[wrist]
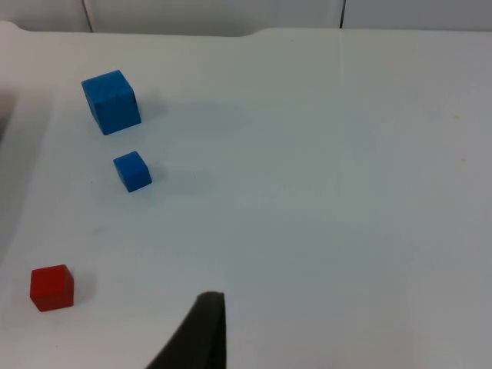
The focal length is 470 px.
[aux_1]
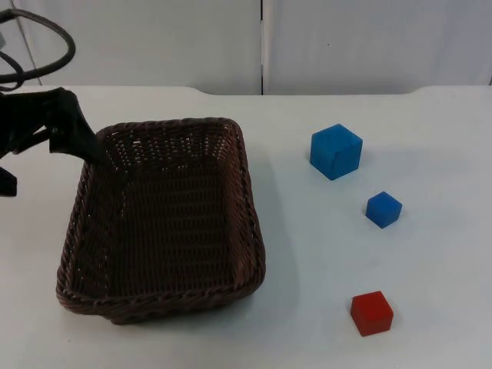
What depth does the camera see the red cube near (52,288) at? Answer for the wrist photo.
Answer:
41.3 cm
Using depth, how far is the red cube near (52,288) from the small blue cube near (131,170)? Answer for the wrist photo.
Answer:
15.0 cm
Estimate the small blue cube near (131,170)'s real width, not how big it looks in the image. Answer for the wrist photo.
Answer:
3.2 cm
